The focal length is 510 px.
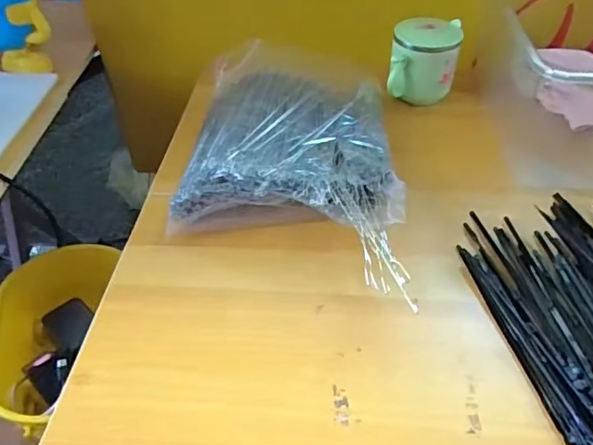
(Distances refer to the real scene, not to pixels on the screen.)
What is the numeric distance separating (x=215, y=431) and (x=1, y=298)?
0.395 meters

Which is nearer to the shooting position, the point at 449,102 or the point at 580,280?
the point at 580,280

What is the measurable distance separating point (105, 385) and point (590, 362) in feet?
1.151

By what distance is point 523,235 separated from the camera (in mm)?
460

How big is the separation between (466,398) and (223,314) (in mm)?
197

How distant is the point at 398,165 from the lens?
0.536 m

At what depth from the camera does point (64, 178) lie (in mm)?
1337

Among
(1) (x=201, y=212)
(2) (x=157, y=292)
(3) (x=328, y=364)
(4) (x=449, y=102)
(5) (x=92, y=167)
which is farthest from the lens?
(5) (x=92, y=167)

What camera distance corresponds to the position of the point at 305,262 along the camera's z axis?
1.490 ft

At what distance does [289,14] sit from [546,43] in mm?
377

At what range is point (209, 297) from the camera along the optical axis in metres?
0.429

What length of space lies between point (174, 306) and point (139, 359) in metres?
0.052

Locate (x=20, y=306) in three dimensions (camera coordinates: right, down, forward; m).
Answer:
(-0.343, 0.104, 0.631)

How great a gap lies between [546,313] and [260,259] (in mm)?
240

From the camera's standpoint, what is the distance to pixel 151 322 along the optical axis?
0.409m

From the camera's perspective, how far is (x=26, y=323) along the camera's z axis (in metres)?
0.640

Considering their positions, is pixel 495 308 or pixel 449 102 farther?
pixel 449 102

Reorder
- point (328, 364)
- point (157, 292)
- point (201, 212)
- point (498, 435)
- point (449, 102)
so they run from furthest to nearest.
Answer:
point (449, 102)
point (201, 212)
point (157, 292)
point (328, 364)
point (498, 435)

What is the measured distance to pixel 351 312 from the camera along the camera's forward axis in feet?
1.351

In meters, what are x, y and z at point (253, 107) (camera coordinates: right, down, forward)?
(-0.044, -0.117, 0.513)

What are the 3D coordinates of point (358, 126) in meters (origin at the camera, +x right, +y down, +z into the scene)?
(0.064, -0.098, 0.519)

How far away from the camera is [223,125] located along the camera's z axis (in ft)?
1.671

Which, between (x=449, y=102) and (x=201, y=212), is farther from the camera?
(x=449, y=102)
